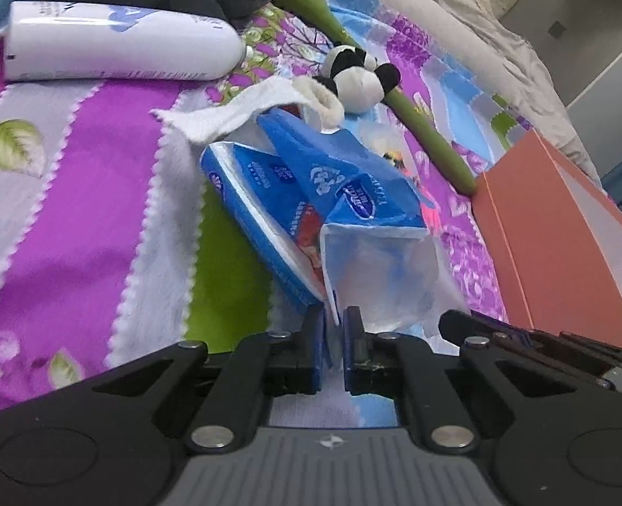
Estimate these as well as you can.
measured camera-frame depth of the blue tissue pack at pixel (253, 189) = 178 millimeters
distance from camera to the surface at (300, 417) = 203 millimeters
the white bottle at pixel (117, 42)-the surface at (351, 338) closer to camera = the surface at (351, 338)
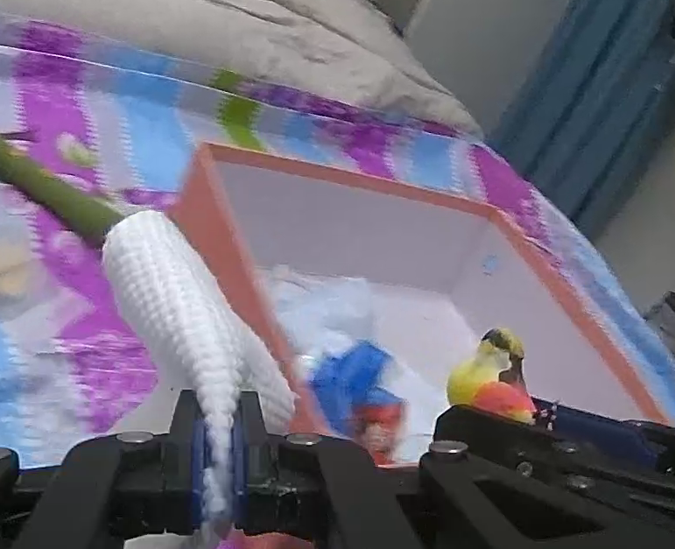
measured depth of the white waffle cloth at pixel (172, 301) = 163 millimeters
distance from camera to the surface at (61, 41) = 681 millimeters
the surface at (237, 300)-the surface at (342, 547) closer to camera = the surface at (342, 547)
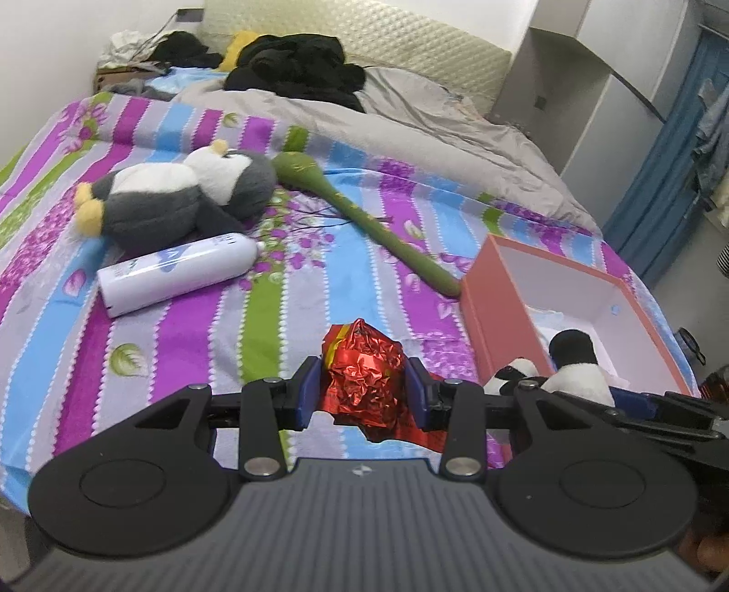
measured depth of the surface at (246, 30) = 1383 millimeters
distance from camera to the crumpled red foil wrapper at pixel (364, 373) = 142 millimeters
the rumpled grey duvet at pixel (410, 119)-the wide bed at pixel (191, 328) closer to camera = the wide bed
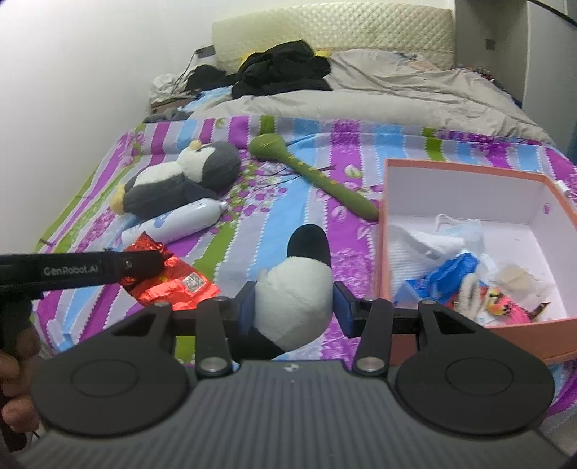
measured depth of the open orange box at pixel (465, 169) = 380 millimeters
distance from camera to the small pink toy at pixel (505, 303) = 265 millimeters
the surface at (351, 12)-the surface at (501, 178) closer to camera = the surface at (501, 178)
